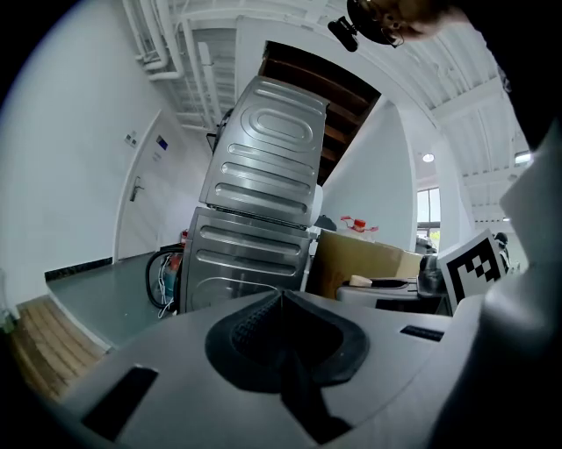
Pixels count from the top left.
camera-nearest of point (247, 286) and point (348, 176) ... point (247, 286)
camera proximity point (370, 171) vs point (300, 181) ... point (300, 181)
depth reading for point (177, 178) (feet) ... 6.9
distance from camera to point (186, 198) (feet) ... 8.5
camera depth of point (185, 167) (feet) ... 7.4
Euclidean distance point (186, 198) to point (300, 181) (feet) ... 9.9
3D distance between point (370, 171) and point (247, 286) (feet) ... 5.1
